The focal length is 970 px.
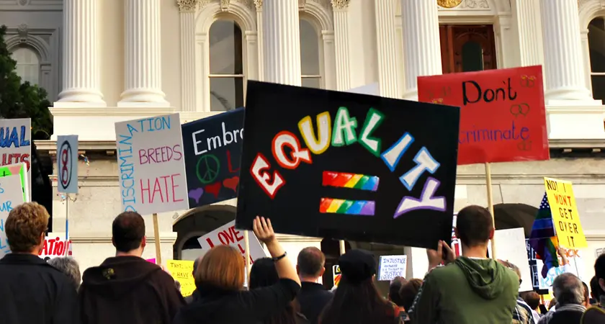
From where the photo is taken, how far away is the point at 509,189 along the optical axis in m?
21.5

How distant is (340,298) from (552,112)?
1646 cm

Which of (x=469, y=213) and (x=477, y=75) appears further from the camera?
(x=477, y=75)

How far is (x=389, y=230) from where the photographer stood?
591 centimetres

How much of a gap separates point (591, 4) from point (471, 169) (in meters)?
6.52

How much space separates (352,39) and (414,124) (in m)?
17.8

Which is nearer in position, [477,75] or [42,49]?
[477,75]

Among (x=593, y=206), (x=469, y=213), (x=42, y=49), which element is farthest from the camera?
(x=42, y=49)

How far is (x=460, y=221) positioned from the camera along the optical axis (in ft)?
17.4

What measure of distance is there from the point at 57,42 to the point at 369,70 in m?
8.58

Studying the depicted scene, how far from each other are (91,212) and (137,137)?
10.1 metres

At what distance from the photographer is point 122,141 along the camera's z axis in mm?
10883

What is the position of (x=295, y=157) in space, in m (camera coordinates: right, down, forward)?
(-0.04, -0.03, 5.86)

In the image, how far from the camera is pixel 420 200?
6.00 meters

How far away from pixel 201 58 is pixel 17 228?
18382 millimetres

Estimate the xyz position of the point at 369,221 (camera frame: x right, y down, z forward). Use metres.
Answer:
(0.41, 0.36, 5.92)

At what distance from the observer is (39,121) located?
23.2m

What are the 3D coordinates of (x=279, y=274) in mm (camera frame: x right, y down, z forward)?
(-125, 601, 5180)

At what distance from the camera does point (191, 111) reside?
73.7ft

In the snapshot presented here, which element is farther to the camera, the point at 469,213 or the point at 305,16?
the point at 305,16

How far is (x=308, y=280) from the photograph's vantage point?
21.5ft

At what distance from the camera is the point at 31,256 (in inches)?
208

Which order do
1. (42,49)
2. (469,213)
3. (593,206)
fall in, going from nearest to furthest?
(469,213), (593,206), (42,49)
